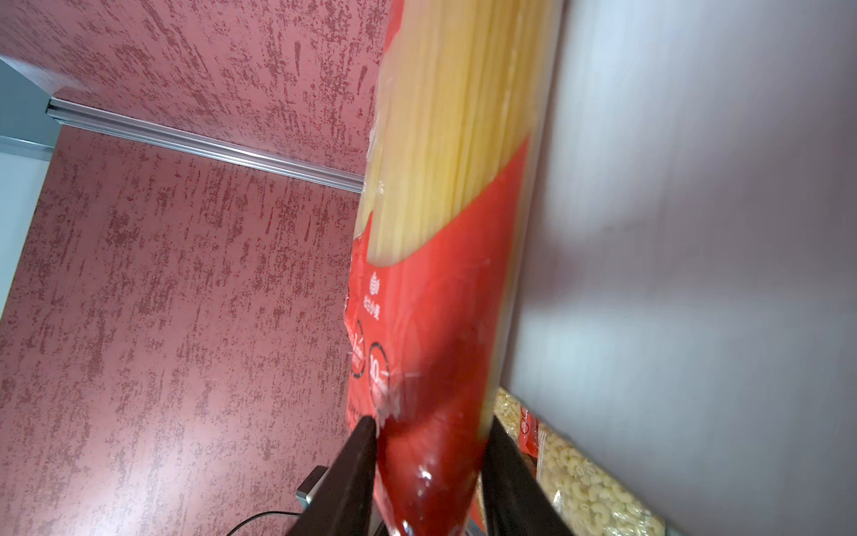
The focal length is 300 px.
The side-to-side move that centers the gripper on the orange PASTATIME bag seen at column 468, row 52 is 11 mm to the right.
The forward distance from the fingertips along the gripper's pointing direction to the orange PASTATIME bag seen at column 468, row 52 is 14 mm.
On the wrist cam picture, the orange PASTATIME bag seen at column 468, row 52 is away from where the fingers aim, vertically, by 96 mm up.
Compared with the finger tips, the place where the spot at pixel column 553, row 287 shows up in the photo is higher.
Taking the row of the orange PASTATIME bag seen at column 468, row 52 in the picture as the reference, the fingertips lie below it.
